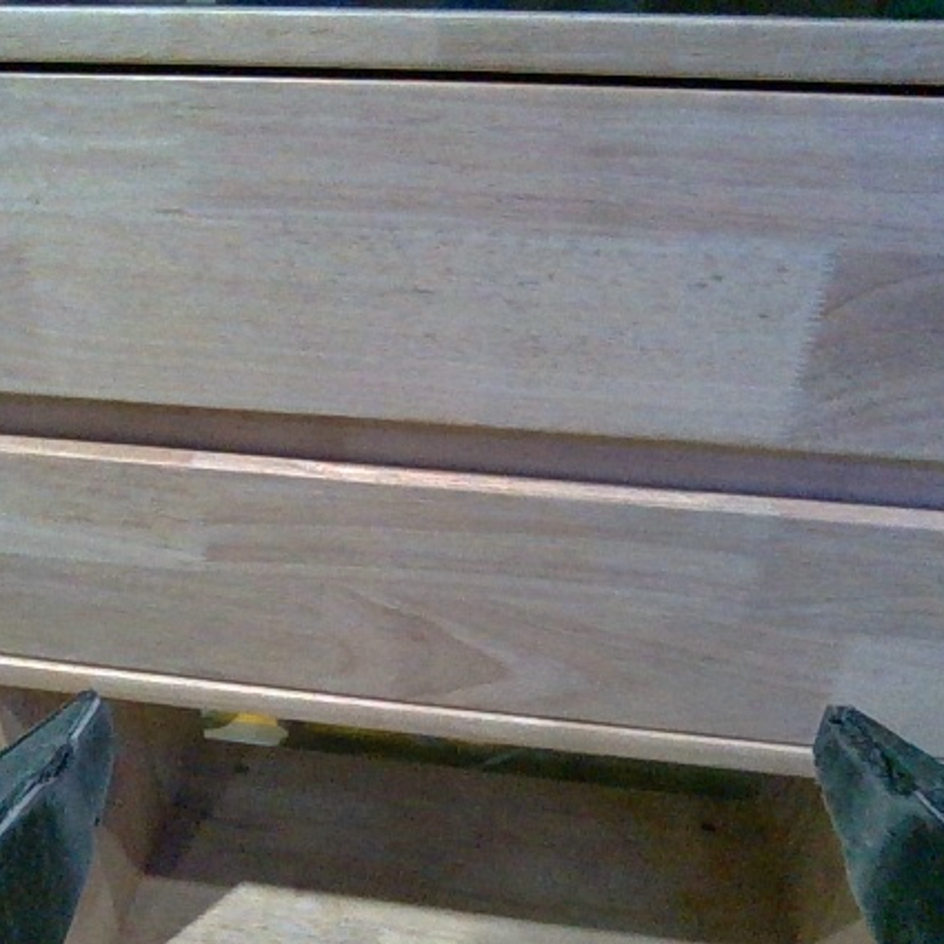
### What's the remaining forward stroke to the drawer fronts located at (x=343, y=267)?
~27.1 centimetres

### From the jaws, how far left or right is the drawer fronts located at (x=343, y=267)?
2.4 centimetres to the left

